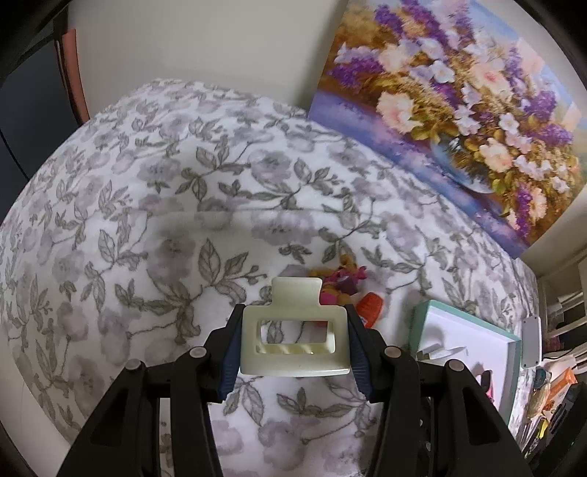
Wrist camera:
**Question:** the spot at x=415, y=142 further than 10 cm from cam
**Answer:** yes

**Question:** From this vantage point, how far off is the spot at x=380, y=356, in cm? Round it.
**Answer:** Roughly 7 cm.

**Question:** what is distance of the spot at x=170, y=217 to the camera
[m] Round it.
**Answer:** 0.24 m, roughly.

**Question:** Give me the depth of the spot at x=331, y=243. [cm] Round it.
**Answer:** 27 cm or so.

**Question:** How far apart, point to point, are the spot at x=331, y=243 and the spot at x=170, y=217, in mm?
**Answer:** About 198 mm apart.

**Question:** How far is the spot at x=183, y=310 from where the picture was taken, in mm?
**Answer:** Roughly 205 mm.

